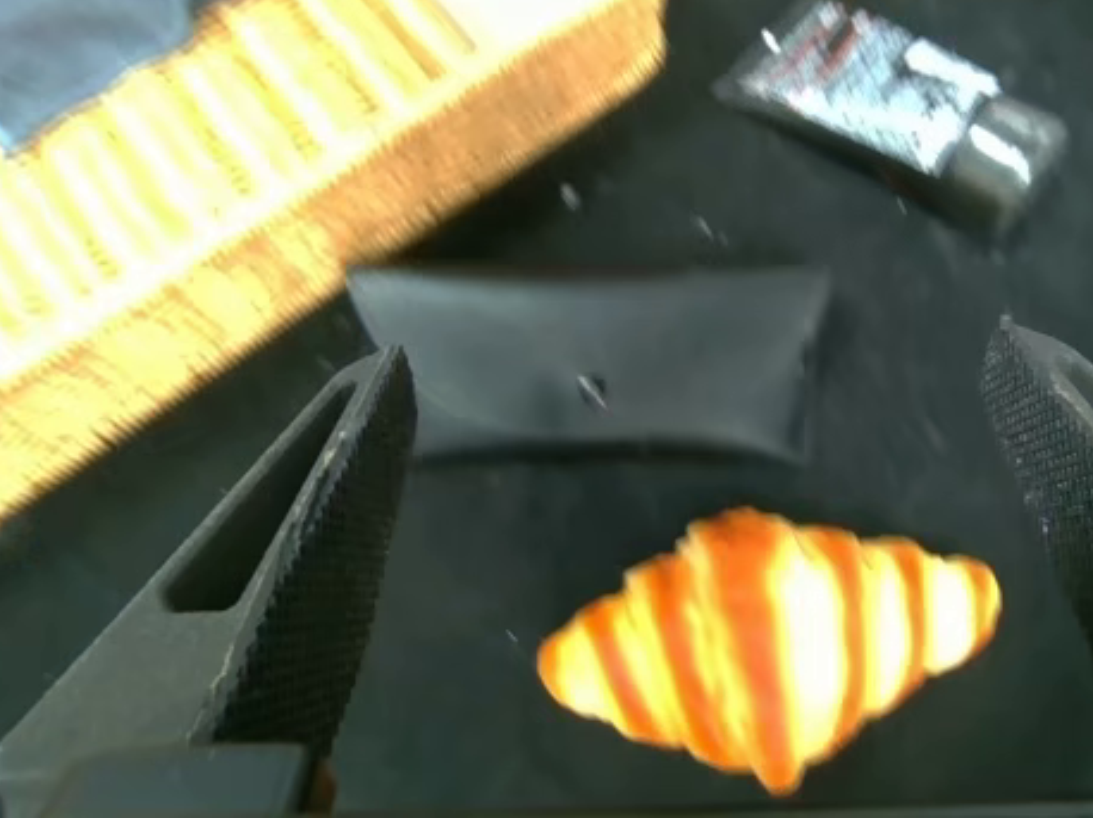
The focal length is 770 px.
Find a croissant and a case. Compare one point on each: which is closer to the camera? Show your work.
Croissant: pixel (772, 640), depth ~ 22.9 cm
Case: pixel (593, 368), depth ~ 26.4 cm
Compare the depths: 22.9 < 26.4
Closer: croissant
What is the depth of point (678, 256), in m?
0.31
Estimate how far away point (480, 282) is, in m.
0.27
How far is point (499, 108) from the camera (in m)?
0.28
